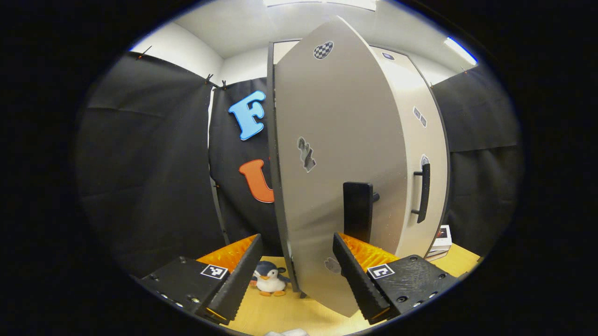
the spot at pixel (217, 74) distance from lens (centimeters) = 101.9
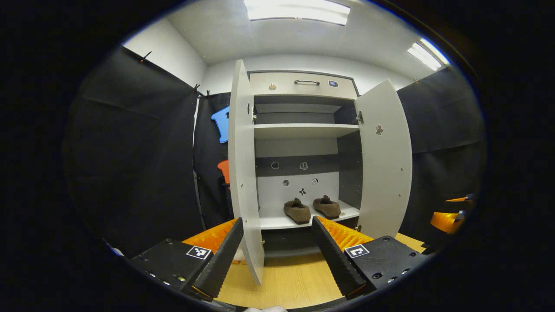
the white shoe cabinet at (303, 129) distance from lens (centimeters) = 57.4
